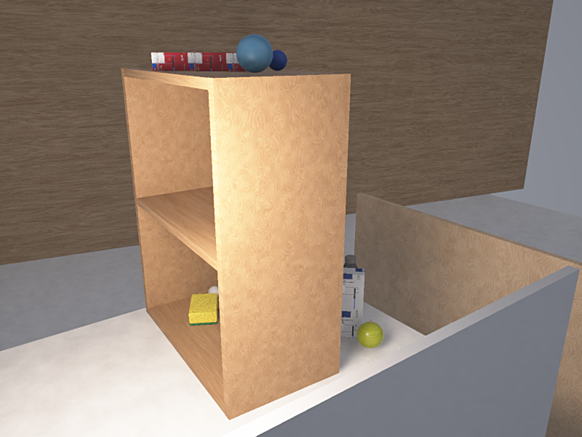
Q1. What's the distance to the spot at column 244, row 53 from the camera position?
A1. 87.5 cm

Q2. which one is more distant the sponge at column 204, row 309 or the ball at column 278, row 60
A2. The sponge

Q3. how far away is the box at column 196, row 62 from the camera in this shot
A3. 97.3 cm

Q4. Who's farther from the camera here, the spot at column 556, row 335 or the spot at column 212, row 321?
A4. The spot at column 212, row 321

Q5. What's the depth of the spot at column 218, row 202 in this frame?
A5. 79.9 cm

Q6. Tell me the distance from the camera to the spot at column 172, row 201.
A6. 118.3 cm

Q7. what is distance of the spot at column 249, row 108 to the camera
A7. 78.3 cm

Q8. Between the sponge at column 204, row 309 and the ball at column 278, row 60, what's the distance?
A8. 62.4 cm

